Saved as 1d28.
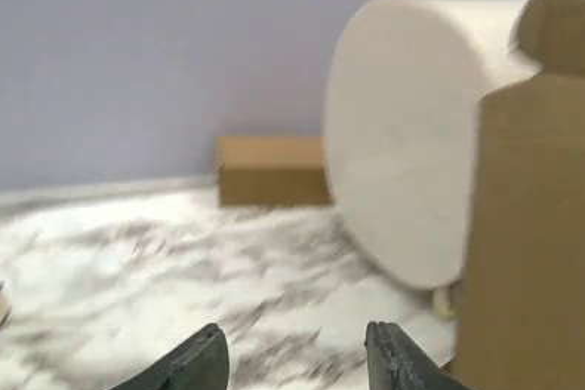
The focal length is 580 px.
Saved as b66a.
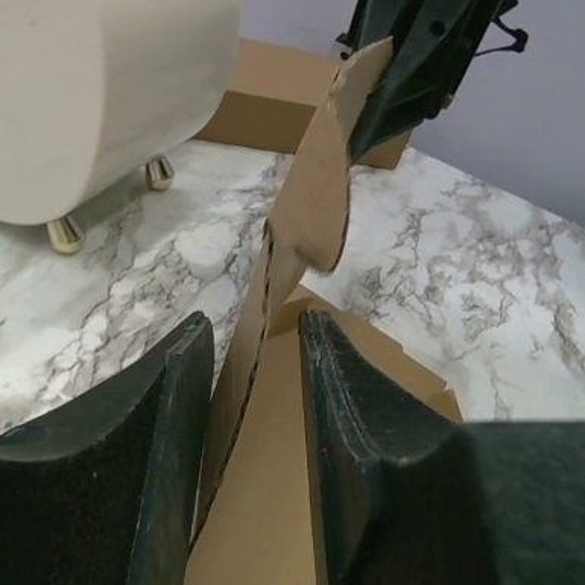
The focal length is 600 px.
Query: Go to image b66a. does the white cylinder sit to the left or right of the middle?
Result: left
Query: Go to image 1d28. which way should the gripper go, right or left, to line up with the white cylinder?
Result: right
